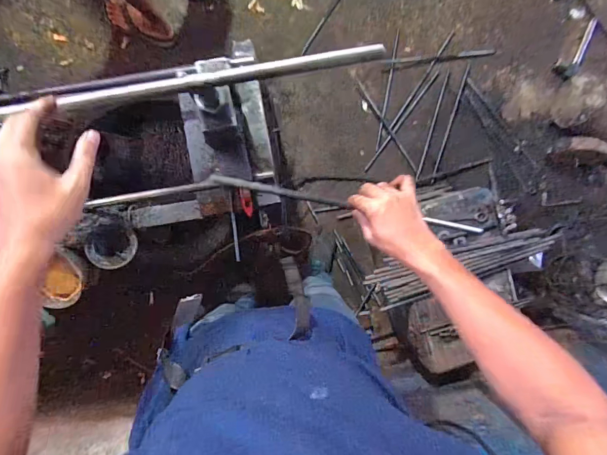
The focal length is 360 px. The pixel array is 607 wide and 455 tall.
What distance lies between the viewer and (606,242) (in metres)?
1.334

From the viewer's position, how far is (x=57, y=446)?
3.420ft

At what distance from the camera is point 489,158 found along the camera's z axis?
1.384 meters

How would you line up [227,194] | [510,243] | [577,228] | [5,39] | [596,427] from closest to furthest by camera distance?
[596,427] → [227,194] → [510,243] → [5,39] → [577,228]

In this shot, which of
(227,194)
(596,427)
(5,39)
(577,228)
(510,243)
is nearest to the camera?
(596,427)

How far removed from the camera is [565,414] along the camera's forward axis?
31.8 cm

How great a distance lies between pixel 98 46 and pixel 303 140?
2.620 ft

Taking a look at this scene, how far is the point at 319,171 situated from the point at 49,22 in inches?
42.59

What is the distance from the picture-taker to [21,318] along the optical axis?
0.315 metres

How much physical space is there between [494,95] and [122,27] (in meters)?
1.402

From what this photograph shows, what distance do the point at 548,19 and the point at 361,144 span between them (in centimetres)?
88.3

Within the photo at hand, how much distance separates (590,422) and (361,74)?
1293mm

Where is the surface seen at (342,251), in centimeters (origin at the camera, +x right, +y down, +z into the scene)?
(15.1, 9.0, 139.4)

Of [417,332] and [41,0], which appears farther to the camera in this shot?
[41,0]

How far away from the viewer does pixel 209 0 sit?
1.335 meters

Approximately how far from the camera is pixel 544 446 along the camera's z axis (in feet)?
1.105

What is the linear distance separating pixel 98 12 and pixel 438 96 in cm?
126.7

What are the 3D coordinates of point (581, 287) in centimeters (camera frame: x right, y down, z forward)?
(110.0, 23.7, 143.5)

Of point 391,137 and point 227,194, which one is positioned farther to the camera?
point 391,137

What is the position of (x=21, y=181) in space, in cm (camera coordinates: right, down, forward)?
(-24.4, -4.0, 31.4)

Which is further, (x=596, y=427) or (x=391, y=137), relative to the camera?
(x=391, y=137)

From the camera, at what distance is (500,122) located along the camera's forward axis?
4.641 feet

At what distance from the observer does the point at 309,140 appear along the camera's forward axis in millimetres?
1371
